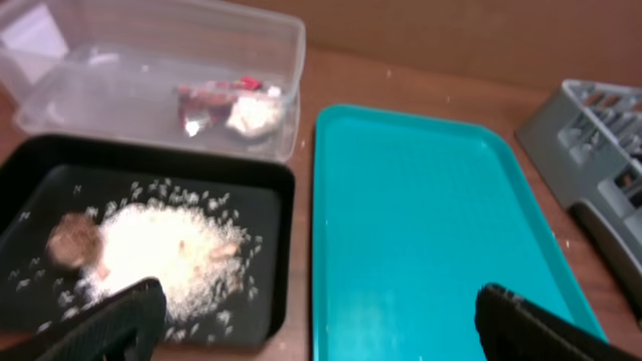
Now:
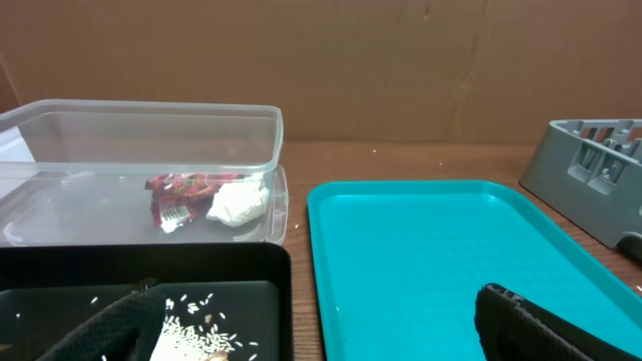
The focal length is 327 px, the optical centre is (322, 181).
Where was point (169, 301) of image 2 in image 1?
[194, 194]
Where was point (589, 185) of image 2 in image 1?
[570, 151]
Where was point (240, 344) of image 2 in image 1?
[249, 236]
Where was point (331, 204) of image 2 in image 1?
[337, 126]
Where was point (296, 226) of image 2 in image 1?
[303, 143]
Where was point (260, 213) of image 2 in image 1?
[272, 129]
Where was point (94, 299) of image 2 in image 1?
[134, 183]
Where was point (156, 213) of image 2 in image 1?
[182, 117]
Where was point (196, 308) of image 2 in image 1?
[215, 203]
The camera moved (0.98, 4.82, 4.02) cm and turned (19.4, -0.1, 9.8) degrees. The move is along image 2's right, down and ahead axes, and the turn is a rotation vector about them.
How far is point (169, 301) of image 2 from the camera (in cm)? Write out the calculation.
Match in image 1: (194, 194)
Lens distortion: small
Corrected for the turn = (194, 194) rotated by (-19.4, 0.1, -9.8) degrees = (198, 335)
Parallax in y = 335 − 301 = 34 px
Pixels from centre = 335 − 181 = 154 px
Depth = (focal length × move down − pixels from centre × move ahead) ÷ parallax = (327 × 4.82 − 154 × 4.02) ÷ 34 = (1576.14 − 619.08) ÷ 34 = 957.06 ÷ 34 = 28.1 cm
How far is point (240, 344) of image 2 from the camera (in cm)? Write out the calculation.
Match in image 1: (249, 236)
Lens distortion: small
Corrected for the turn = (249, 236) rotated by (-19.4, 0.1, -9.8) degrees = (262, 375)
Parallax in y = 375 − 344 = 31 px
Pixels from centre = 375 − 181 = 194 px
Depth = (focal length × move down − pixels from centre × move ahead) ÷ parallax = (327 × 4.82 − 194 × 4.02) ÷ 31 = (1576.14 − 779.88) ÷ 31 = 796.26 ÷ 31 = 25.7 cm
